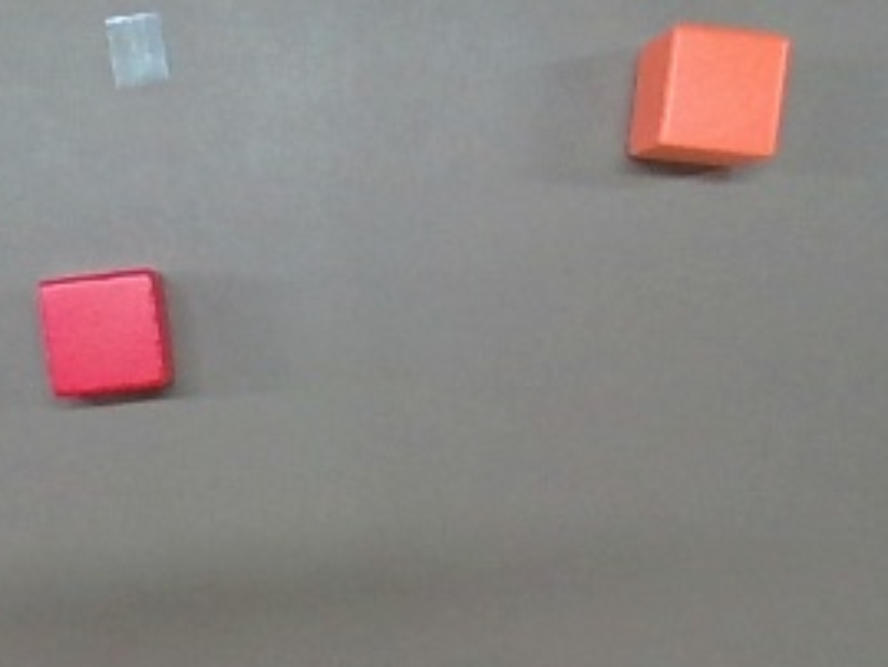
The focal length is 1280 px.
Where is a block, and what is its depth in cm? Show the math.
Position in the image: (711, 84)
Edge pixels: (635, 86), (779, 105)
Apparent size = sqrt((779 - 635)**2 + (105 - 86)**2) = 145 px
True size ~ 6.1 cm
Distance = focal length * true size / apparent size = 1280 * 6.1 / 145 = 53.8 cm
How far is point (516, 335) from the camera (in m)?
0.59
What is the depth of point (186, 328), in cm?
58.4
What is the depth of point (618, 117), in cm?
57.2
